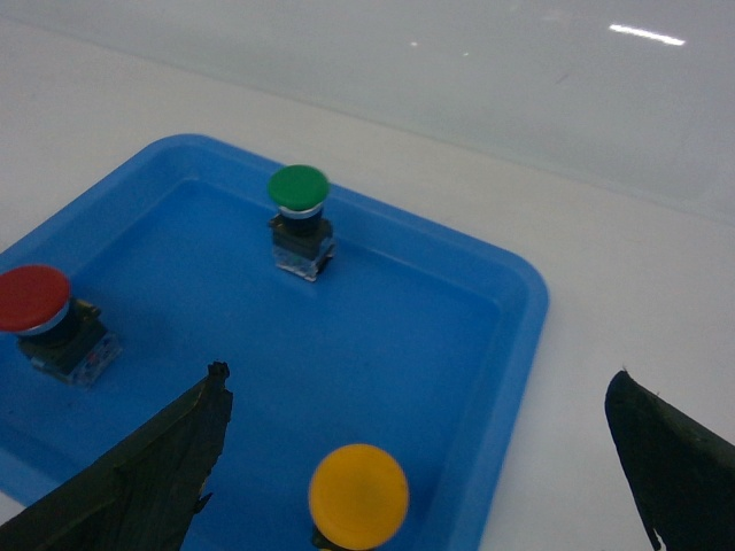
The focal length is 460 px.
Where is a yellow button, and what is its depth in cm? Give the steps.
Location: (357, 496)
Opposite edges: (308, 497), (409, 497)
Span in the image = 409 - 308 = 101 px
Actual span ≈ 3.9 cm
Distance = focal length · actual span / span in the image = 460 · 3.9 / 101 = 17.8 cm
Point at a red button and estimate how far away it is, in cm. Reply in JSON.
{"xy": [33, 300], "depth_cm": 22.2}
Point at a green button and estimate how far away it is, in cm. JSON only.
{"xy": [298, 188], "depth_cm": 27.9}
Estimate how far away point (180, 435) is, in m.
0.078
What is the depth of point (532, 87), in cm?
42.0
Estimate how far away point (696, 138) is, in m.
0.399
